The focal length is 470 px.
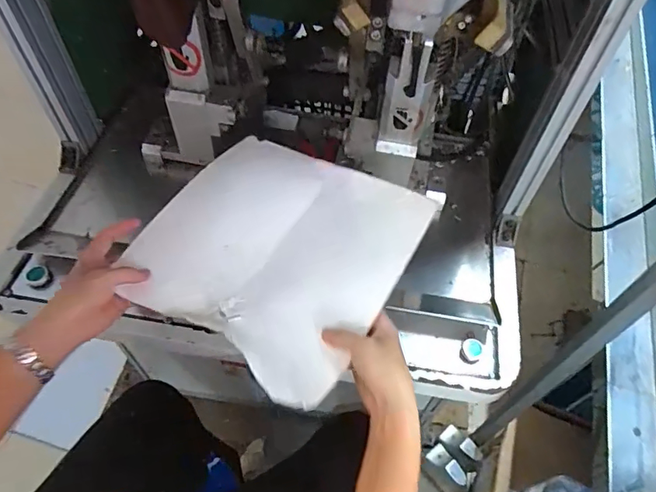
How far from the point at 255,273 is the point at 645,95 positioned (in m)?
1.029

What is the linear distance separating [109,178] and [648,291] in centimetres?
78.0

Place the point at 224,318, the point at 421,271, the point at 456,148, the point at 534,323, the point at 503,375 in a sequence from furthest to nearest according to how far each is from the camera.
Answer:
the point at 534,323
the point at 456,148
the point at 421,271
the point at 503,375
the point at 224,318

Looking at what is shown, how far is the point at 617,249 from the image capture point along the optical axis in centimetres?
96.7

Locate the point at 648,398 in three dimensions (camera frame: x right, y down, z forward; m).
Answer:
(0.496, 0.236, 0.698)

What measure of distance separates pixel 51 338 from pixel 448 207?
552mm

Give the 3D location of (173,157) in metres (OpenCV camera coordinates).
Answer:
(-0.238, -0.137, 0.752)

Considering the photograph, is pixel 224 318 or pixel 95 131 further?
pixel 95 131

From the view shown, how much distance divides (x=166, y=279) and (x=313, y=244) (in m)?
0.169

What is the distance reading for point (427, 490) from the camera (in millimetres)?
1226

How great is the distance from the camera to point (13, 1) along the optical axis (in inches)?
25.52

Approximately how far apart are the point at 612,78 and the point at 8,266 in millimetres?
1318

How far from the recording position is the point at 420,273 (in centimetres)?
70.2

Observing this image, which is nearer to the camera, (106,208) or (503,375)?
(503,375)

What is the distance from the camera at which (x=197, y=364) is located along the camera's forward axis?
3.642ft

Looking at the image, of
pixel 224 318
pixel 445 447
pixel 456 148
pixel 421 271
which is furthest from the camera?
pixel 445 447

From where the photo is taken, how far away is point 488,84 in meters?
0.948

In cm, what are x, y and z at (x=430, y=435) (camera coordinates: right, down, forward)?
(28.1, 52.1, 127.5)

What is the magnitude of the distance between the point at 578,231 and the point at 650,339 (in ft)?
3.557

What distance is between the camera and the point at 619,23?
0.457 metres

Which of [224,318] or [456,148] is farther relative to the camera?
[456,148]

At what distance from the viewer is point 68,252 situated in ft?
2.115

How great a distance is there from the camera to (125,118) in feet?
2.675
